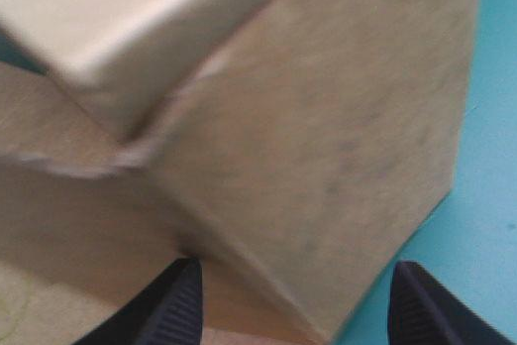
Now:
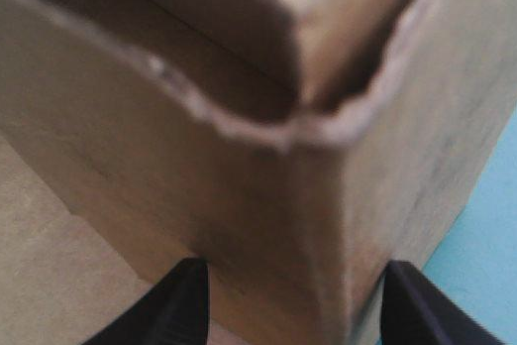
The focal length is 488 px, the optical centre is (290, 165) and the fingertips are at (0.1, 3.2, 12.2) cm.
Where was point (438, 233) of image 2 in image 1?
[408, 212]
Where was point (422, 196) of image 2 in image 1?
[339, 185]
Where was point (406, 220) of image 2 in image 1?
[324, 203]
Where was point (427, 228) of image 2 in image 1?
[379, 209]
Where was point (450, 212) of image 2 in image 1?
[420, 196]
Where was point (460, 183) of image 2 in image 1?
[412, 173]
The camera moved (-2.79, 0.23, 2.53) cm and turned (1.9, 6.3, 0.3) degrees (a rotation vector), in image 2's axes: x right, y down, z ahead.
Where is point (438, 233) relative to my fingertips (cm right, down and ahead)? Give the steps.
In image 1: (408, 212)
Lens distortion: small
With the camera's turn undone = (408, 212) rotated by (-1.9, -6.3, -0.3) degrees = (353, 227)
Shift in x = 353 − 438 = -85 px
Pixels from centre = 353 − 290 = 63 px
Depth = (focal length × move right − pixels from centre × move ahead) / shift = (488 × (-2.79) − 63 × 2.53) / (-85) = (-1361.52 − 159.39) / (-85) = -1520.91 / (-85) = 17.9 cm
Right of the camera = (x − centre x) × depth / focal length = (438 − 290) × 17.9 / 488 = 5.4 cm
Down from the camera = (y − centre y) × depth / focal length = (233 − 165) × 17.9 / 488 = 2.5 cm
From the fingertips = (right, down, depth) − fingertips = (5.4, 2.5, 17.9) − (0.1, 3.2, 12.2) = (5.3, -0.7, 5.7) cm
Between the fingers? no
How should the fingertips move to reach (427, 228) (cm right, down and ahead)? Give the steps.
In image 1: (379, 209)
Lens distortion: small
With the camera's turn undone = (379, 209) rotated by (-1.9, -6.3, -0.3) degrees = (325, 224)
Shift in x = 325 − 427 = -102 px
Pixels from centre = 325 − 290 = 35 px
Depth = (focal length × move right − pixels from centre × move ahead) / shift = (488 × (-2.79) − 35 × 2.53) / (-102) = (-1361.52 − 88.55) / (-102) = -1450.07 / (-102) = 14.2 cm
Right of the camera = (x − centre x) × depth / focal length = (427 − 290) × 14.2 / 488 = 4.0 cm
Down from the camera = (y − centre y) × depth / focal length = (228 − 165) × 14.2 / 488 = 1.8 cm
From the fingertips = (right, down, depth) − fingertips = (4.0, 1.8, 14.2) − (0.1, 3.2, 12.2) = (3.9, -1.4, 2.0) cm
Between the fingers? no
